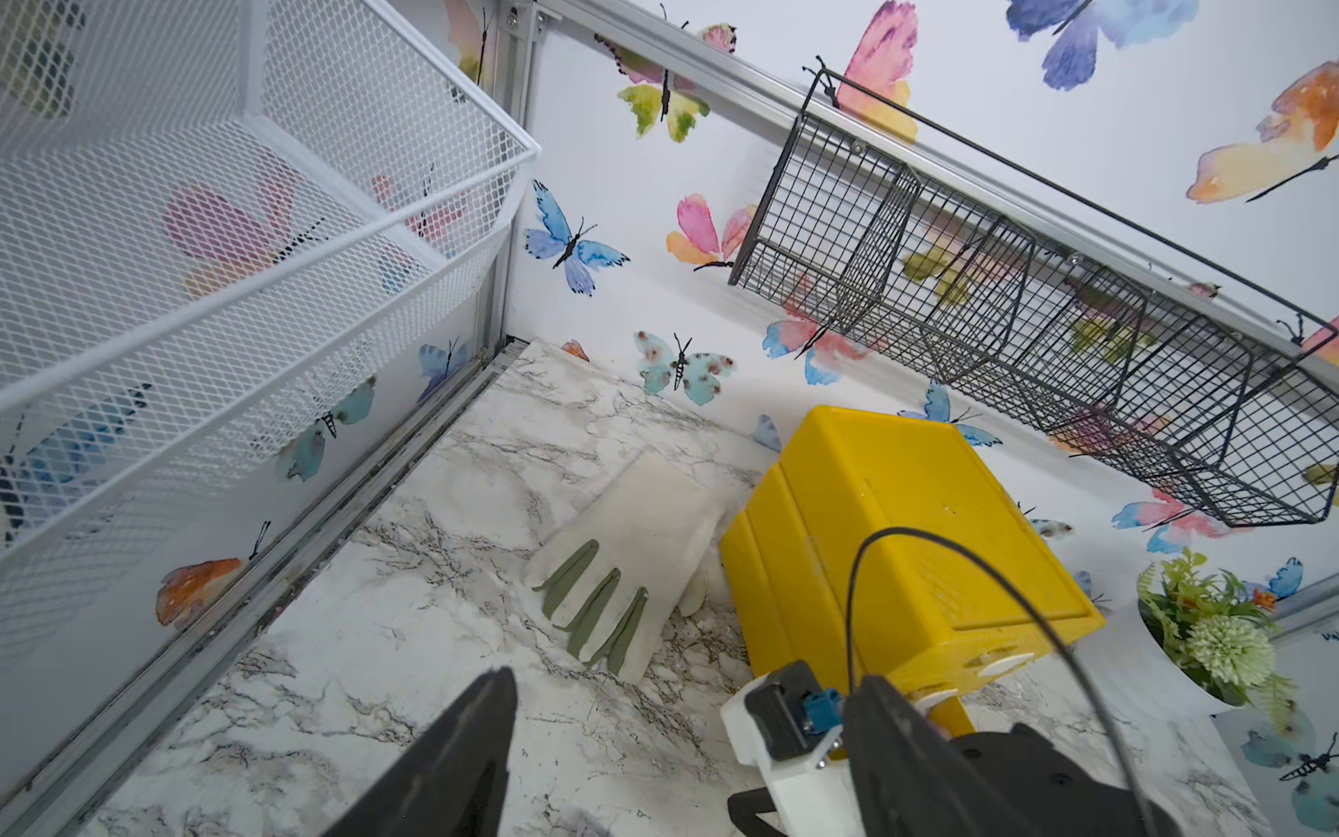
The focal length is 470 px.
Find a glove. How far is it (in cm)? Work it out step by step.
Position in the image: (631, 559)
Edges: (562, 526), (684, 590)
Apparent size = √((684 - 562)² + (590 - 526)²) = 138 px
True size ≈ 14.3 cm
Depth = focal length · true size / apparent size = 470 · 14.3 / 138 = 48.7 cm
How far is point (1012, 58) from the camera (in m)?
0.414
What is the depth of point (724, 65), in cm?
44.1
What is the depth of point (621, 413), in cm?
65.7
